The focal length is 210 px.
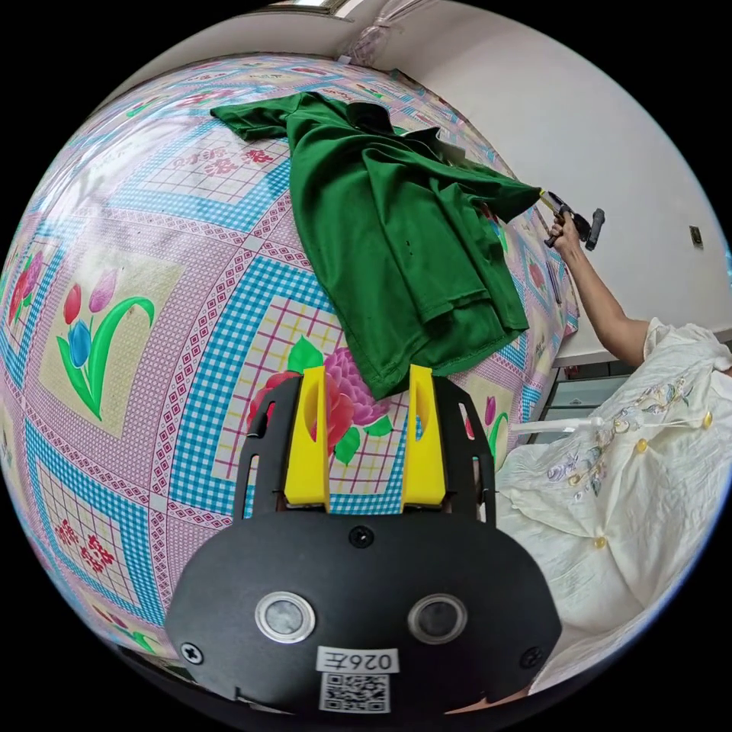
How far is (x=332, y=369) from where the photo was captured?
208 mm

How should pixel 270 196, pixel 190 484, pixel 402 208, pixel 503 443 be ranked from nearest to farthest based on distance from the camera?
pixel 190 484
pixel 270 196
pixel 402 208
pixel 503 443

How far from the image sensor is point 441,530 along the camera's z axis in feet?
0.15

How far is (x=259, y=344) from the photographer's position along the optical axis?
178 mm

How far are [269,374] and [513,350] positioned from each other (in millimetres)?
453

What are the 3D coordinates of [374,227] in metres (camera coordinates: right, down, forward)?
(0.008, -0.186, 0.239)

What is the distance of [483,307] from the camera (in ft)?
1.12

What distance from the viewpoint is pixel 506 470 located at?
1.132ft

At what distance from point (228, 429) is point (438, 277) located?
310mm

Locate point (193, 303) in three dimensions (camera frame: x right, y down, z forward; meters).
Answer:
(-0.162, -0.065, 0.153)

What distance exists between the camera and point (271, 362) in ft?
0.60

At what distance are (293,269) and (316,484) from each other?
0.675 ft

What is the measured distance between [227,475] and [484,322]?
414mm

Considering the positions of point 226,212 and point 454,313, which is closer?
point 226,212

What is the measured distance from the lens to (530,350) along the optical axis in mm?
450

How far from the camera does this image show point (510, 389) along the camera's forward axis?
0.38 m

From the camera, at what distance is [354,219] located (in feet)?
0.74

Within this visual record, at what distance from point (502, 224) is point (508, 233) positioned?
0.03 m

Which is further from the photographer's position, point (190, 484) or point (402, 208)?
point (402, 208)

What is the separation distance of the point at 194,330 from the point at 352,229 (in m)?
0.20

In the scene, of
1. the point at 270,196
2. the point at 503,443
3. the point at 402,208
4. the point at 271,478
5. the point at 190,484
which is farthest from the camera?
the point at 503,443

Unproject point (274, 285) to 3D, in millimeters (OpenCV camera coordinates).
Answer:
(-93, -86, 190)

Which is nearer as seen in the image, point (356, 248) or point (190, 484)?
point (190, 484)
